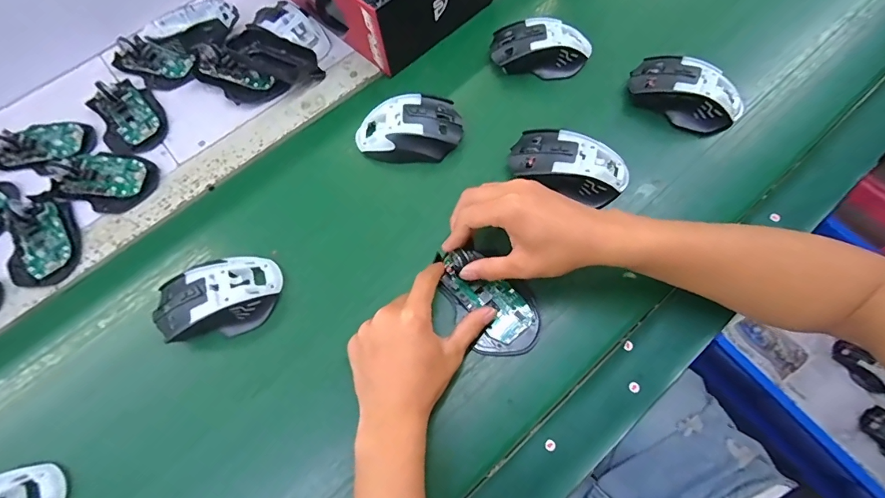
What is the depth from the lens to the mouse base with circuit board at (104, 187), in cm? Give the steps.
Opposite edges: (35, 169), (158, 182)
Real size across the view: about 13.8 cm
Apparent size = sqrt((158 - 35)^2 + (182 - 169)^2) = 124 px
Focal length: about 420 px
Depth = focal length * real size / apparent size = 420 * 13.8 / 124 = 46.7 cm
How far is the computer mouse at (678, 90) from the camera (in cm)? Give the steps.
Opposite edges: (638, 65), (737, 119)
Real size across the view: about 12.0 cm
Apparent size = sqrt((737 - 638)^2 + (119 - 65)^2) = 113 px
Depth = focal length * real size / apparent size = 420 * 12.0 / 113 = 44.6 cm
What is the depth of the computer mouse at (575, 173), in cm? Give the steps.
Opposite edges: (515, 143), (627, 185)
Real size across the view: about 12.1 cm
Apparent size = sqrt((627 - 515)^2 + (185 - 143)^2) = 120 px
Depth = focal length * real size / apparent size = 420 * 12.1 / 120 = 42.4 cm
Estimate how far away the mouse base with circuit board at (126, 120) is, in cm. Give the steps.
Opposite edges: (86, 105), (161, 106)
Real size across the view: about 9.0 cm
Apparent size = sqrt((161 - 86)^2 + (106 - 105)^2) = 75 px
Depth = focal length * real size / apparent size = 420 * 9.0 / 75 = 50.4 cm
